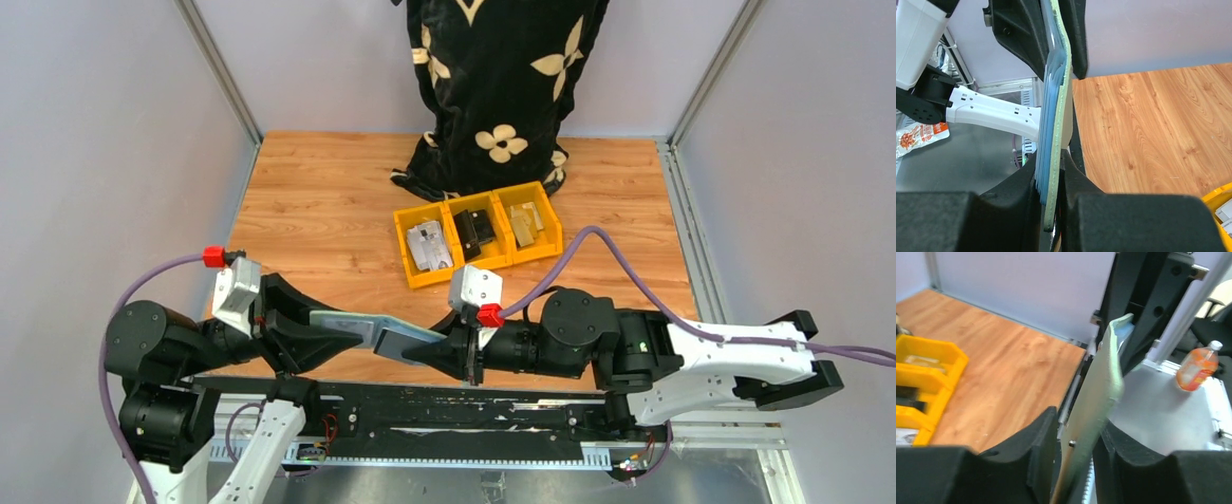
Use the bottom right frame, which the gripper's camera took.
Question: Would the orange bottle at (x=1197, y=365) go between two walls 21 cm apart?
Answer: yes

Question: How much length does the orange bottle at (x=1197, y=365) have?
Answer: about 0.207 m

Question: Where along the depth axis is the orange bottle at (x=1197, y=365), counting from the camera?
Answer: about 0.777 m

